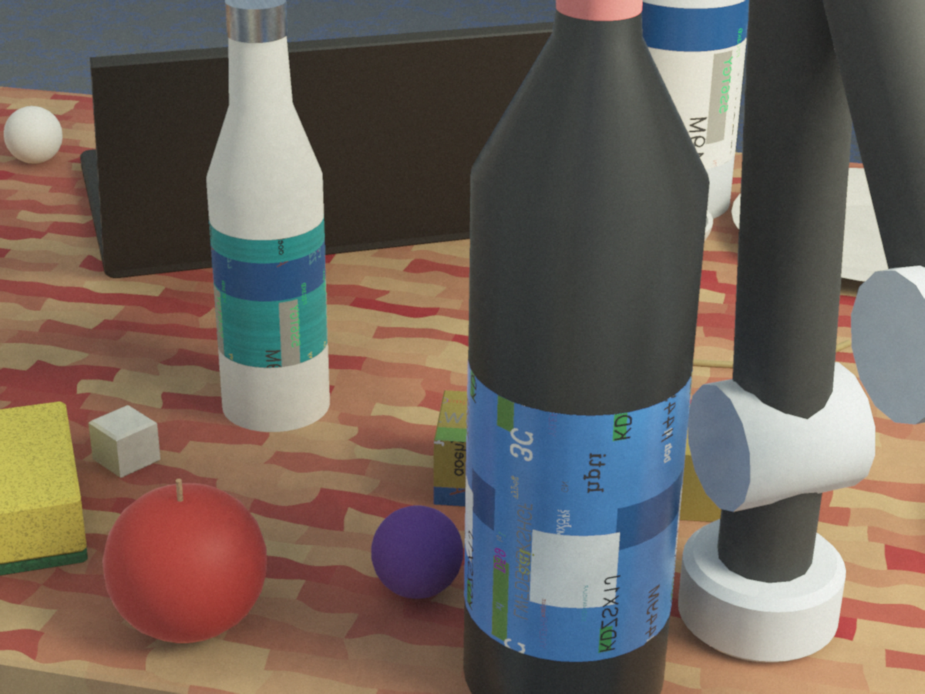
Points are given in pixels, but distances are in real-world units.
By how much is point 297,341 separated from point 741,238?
28.8cm

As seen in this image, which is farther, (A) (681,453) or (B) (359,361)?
(B) (359,361)

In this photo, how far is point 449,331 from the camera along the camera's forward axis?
975 mm

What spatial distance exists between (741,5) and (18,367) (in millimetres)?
524

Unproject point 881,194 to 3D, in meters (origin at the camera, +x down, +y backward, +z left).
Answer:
(-0.054, -0.560, -0.147)

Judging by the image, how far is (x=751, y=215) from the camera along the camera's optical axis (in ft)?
2.083

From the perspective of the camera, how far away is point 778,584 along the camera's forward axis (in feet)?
2.279

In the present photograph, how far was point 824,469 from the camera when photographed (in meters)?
0.665

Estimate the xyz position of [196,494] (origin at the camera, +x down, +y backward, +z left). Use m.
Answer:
(0.065, -0.697, 0.116)

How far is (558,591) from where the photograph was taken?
0.624 meters

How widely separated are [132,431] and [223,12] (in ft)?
12.697

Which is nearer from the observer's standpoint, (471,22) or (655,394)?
(655,394)

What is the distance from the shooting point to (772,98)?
611 mm

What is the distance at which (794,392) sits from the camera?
2.145 feet

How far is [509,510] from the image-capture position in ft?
2.023

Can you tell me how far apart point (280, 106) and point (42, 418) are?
198mm

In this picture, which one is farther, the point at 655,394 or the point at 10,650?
the point at 10,650
